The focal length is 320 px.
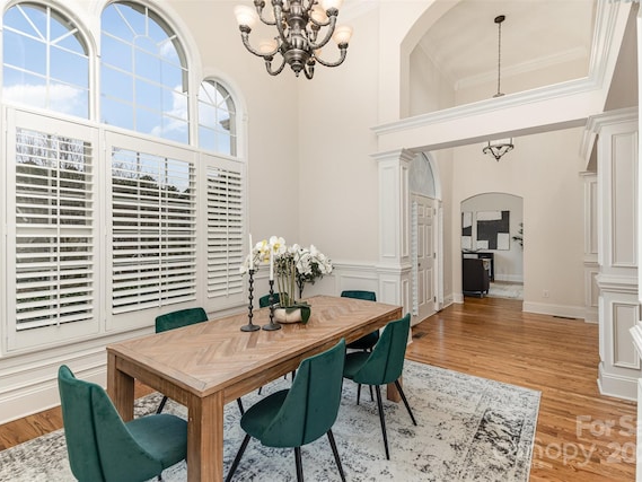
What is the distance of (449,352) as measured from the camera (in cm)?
388

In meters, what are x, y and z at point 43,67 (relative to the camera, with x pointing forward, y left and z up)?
(2.71, 2.27, 1.43)

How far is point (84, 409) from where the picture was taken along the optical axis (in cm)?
124

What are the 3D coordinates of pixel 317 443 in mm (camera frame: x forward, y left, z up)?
(2219, 19, -1393)

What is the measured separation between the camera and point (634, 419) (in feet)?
7.86

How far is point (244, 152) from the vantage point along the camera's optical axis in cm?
421

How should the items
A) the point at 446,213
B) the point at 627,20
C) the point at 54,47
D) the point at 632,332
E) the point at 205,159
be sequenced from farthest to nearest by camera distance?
the point at 446,213 → the point at 205,159 → the point at 54,47 → the point at 627,20 → the point at 632,332

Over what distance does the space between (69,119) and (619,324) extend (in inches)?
199

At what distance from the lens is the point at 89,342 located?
2.93 meters

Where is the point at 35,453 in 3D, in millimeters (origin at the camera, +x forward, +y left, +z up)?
(2151, 1847, -1375)

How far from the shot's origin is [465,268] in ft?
23.8

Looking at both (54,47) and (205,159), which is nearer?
(54,47)

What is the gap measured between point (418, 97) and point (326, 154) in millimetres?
1841

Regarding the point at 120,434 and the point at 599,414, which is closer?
the point at 120,434

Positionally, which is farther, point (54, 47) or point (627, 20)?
point (54, 47)

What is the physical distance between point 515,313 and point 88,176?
6.61 m

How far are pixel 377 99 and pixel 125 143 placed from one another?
119 inches

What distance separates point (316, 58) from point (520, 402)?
325cm

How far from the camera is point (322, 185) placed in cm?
481

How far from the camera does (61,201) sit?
2705 millimetres

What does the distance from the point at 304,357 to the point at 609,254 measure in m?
2.92

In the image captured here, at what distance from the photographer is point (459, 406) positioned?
2.63 meters

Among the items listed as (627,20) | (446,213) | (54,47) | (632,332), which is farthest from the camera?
(446,213)
